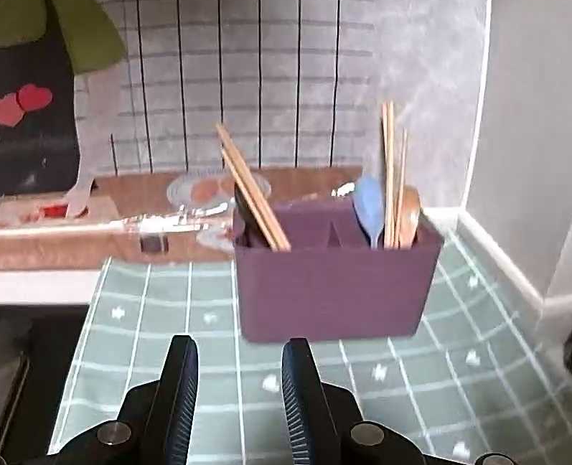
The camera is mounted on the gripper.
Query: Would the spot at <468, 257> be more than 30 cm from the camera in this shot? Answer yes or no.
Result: Yes
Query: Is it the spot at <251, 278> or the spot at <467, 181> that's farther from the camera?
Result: The spot at <467, 181>
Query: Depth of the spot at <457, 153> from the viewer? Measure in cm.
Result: 51.7 cm
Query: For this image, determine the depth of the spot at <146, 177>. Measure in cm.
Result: 47.5 cm
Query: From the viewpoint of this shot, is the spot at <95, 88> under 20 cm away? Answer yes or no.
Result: No
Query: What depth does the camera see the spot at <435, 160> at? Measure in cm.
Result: 51.7 cm
